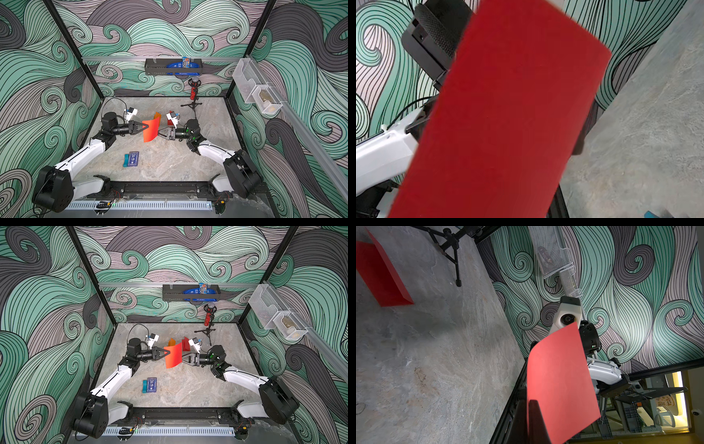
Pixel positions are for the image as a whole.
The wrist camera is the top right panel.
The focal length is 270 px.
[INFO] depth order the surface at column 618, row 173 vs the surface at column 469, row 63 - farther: surface at column 618, row 173
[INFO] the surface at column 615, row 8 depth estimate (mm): 658
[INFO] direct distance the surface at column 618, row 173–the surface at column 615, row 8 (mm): 358
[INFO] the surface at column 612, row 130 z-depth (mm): 584
